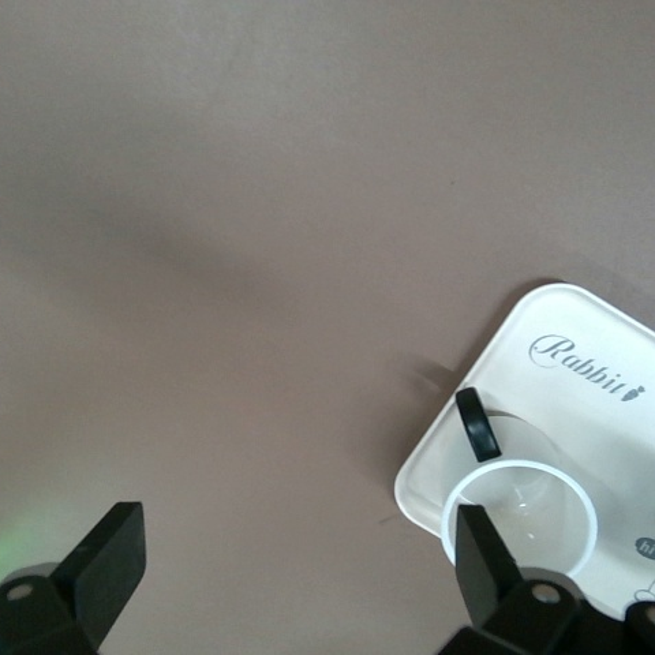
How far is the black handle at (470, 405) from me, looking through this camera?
34.5 cm
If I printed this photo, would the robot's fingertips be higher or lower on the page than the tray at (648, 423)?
Lower
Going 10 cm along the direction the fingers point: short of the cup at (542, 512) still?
Yes
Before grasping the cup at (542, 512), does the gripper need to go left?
No
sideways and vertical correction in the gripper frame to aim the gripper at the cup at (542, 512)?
Right by 16.9 cm / down by 9.5 cm
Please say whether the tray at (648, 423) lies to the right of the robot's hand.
Yes
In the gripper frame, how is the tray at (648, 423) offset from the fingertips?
Right by 24.4 cm / down by 2.5 cm / forward by 22.5 cm
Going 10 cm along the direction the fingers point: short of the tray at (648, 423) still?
Yes
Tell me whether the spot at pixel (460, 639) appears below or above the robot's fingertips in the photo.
Below
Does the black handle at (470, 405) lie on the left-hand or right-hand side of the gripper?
Right
